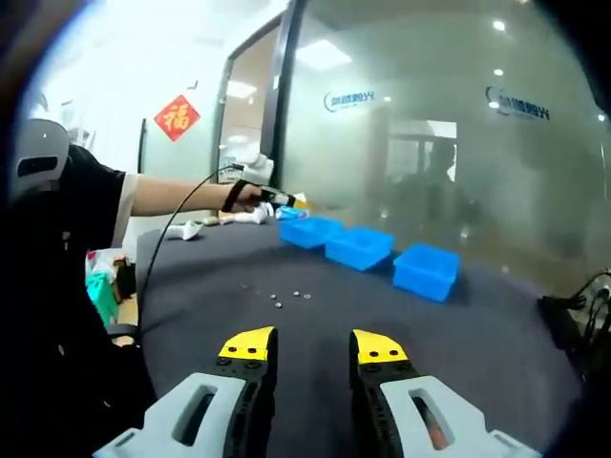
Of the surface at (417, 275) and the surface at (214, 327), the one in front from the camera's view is the surface at (214, 327).
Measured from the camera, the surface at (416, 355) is 18.8 centimeters away.
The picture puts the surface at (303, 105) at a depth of 83.0 centimeters.
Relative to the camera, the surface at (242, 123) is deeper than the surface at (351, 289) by 100.5 centimeters.
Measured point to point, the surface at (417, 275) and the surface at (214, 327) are 33.1 centimeters apart.
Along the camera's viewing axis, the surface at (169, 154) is 129.4 centimeters out.
